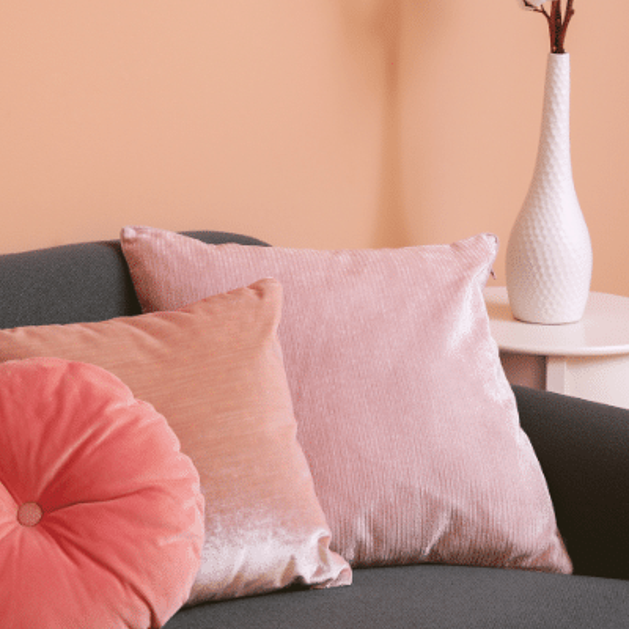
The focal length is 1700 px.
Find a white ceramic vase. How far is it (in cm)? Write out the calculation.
Location: (551, 220)
Opposite edges: (548, 321), (557, 57)
Span in the image = √((557 − 548)² + (321 − 57)²) = 264 px
True span ≈ 33.5 cm
Distance = focal length × true span ÷ span in the image = 1700 × 33.5 ÷ 264 = 215.7 cm
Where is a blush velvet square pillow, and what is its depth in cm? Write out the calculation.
Location: (389, 393)
Opposite edges: (143, 227), (559, 570)
Span in the image = √((559 − 143)² + (570 − 227)²) = 539 px
True span ≈ 55.4 cm
Distance = focal length × true span ÷ span in the image = 1700 × 55.4 ÷ 539 = 174.7 cm
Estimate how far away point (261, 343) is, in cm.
169.5
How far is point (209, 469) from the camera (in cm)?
161.0
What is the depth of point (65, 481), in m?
1.519
